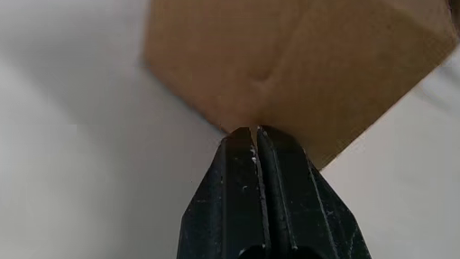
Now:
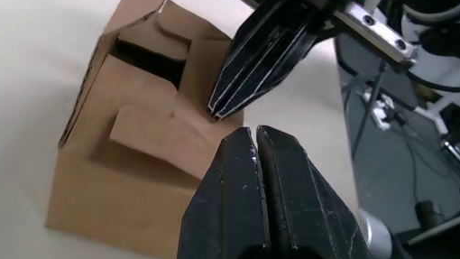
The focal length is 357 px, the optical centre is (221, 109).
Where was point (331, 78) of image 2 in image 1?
out of view
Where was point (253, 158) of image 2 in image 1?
on the gripper
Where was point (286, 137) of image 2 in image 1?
on the gripper
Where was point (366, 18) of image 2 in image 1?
out of view
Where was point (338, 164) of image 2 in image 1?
out of view
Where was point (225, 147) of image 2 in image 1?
on the gripper
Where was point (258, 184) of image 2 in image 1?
on the gripper
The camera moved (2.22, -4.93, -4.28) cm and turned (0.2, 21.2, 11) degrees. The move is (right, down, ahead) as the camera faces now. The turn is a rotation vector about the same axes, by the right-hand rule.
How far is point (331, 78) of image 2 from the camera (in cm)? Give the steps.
In image 1: out of view, so can't triangulate
Depth ≈ 38.6 cm
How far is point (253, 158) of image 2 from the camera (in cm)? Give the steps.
In image 1: it moves with the camera, so can't triangulate
Depth ≈ 7.6 cm
